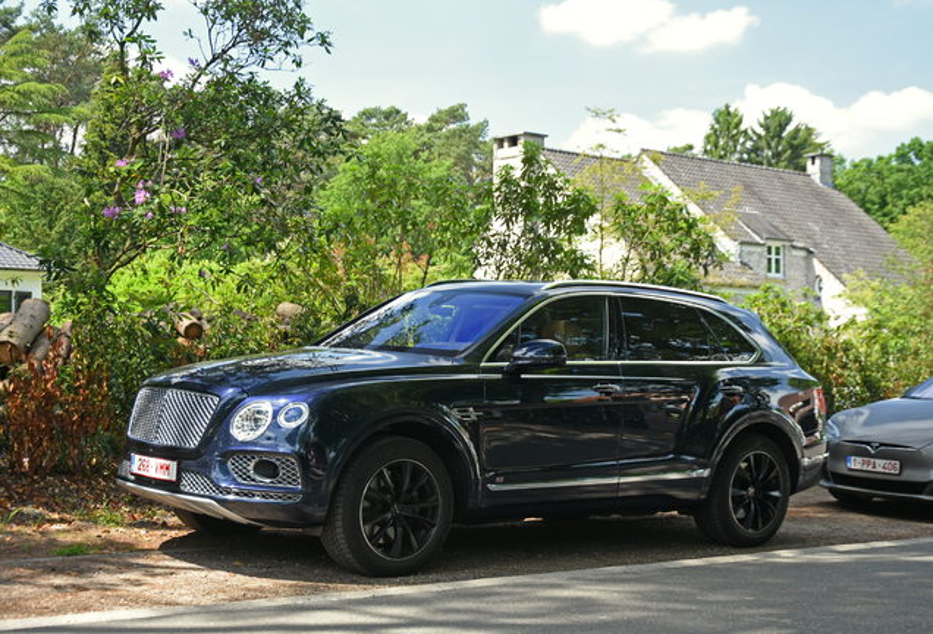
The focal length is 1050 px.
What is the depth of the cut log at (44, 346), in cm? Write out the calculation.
Edges: (58, 327), (37, 367)
Physical size ≈ 41.0 cm
Size in the image = √((58 - 37)² + (367 - 327)²) = 45 px
Distance from the camera = focal length · physical size / size in the image = 1050 · 41.0 / 45 = 956.7 cm
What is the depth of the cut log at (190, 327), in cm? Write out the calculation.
Edges: (175, 326), (202, 326)
Physical size ≈ 25.3 cm
Size in the image = 202 - 175 = 27 px
Distance from the camera = focal length · physical size / size in the image = 1050 · 25.3 / 27 = 983.9 cm
